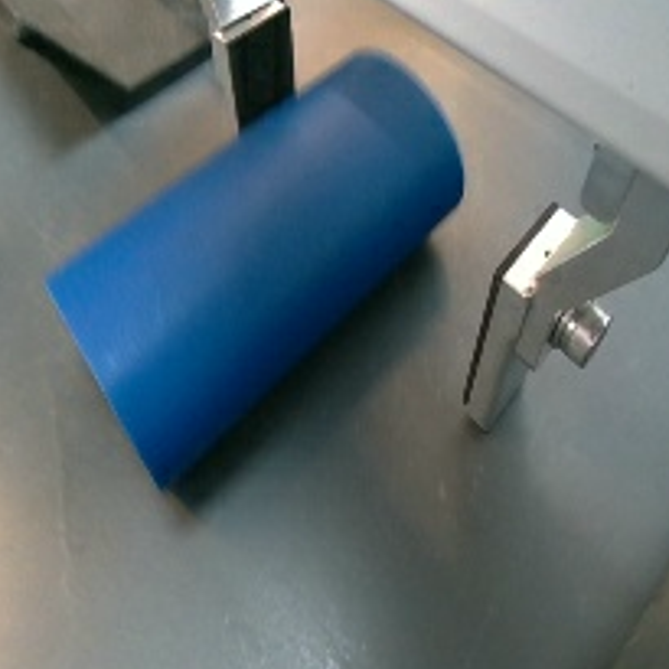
I'd like the distance from the camera to the spot at pixel (174, 598). -> The depth is 11.4cm.
I'd like the distance from the camera to the spot at pixel (406, 399). -> The depth is 13.5cm.
I'd like the distance from the camera to the spot at pixel (86, 575). -> The depth is 11.8cm.
I'd like the distance from the camera to the spot at pixel (132, 589). -> The depth is 11.6cm.
I'd like the distance from the camera to the spot at pixel (210, 644). -> The depth is 10.9cm.
